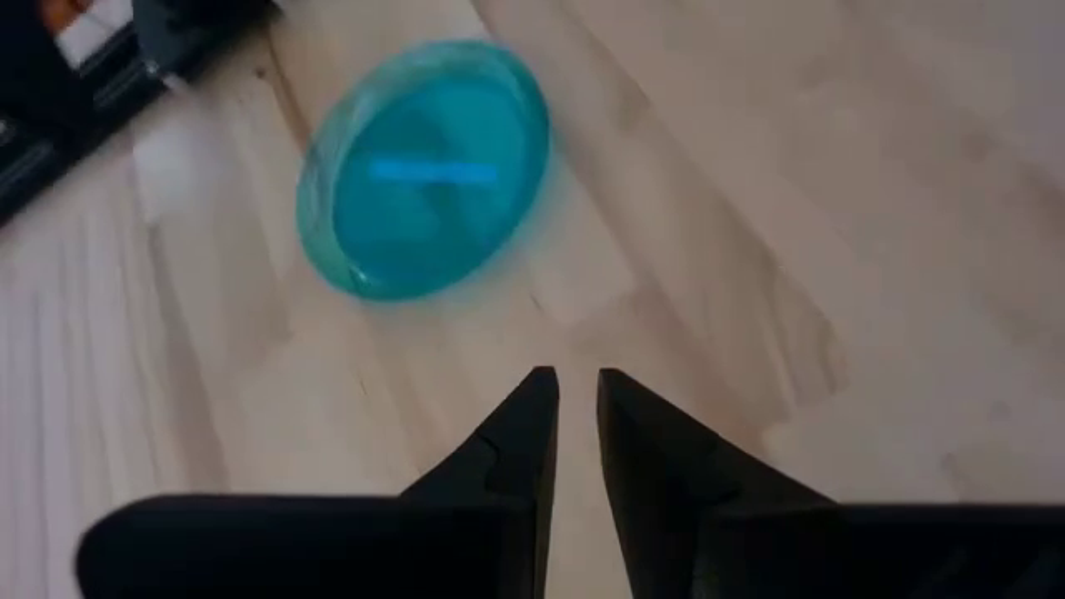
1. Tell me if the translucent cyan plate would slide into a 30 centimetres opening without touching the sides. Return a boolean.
true
